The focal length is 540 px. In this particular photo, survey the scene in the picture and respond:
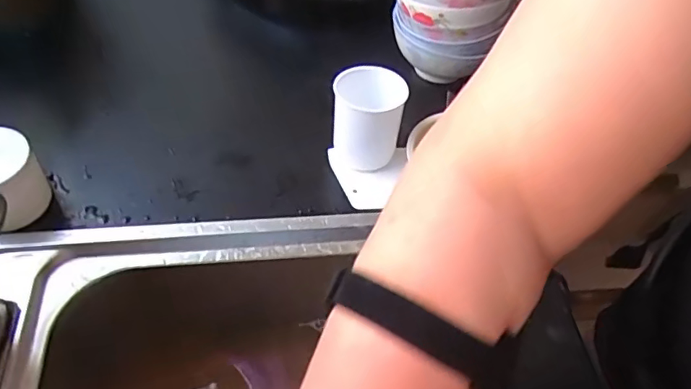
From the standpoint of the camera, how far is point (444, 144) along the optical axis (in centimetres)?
24.7

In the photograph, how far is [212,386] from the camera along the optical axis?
539mm

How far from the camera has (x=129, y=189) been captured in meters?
0.515

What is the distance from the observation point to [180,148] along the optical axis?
548 millimetres

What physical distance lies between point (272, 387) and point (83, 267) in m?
0.210

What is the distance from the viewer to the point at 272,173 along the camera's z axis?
54.3 centimetres

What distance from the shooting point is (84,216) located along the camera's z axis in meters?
0.481

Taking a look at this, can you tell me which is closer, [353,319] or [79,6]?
[353,319]

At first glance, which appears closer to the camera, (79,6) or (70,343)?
(70,343)

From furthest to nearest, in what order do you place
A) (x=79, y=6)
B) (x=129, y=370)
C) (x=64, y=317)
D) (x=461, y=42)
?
(x=79, y=6) > (x=461, y=42) > (x=129, y=370) > (x=64, y=317)

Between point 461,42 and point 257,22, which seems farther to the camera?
point 257,22

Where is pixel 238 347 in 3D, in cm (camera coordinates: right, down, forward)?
(-10.8, 15.5, 54.4)

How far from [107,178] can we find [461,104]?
0.392 meters

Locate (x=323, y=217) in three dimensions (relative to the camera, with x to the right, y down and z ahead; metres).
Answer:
(-0.020, 0.021, 0.493)

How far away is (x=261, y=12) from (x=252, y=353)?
0.427 metres

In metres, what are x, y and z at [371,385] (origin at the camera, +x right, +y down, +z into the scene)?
(0.012, 0.086, 0.241)

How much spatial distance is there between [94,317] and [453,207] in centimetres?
35.3

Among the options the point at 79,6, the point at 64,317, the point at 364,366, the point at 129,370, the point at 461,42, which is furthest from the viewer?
the point at 79,6

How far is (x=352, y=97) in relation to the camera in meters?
0.485

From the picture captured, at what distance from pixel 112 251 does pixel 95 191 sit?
7.4 cm

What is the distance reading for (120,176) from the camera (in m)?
0.536

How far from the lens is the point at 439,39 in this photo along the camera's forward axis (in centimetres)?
55.7

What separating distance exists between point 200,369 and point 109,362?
0.091m
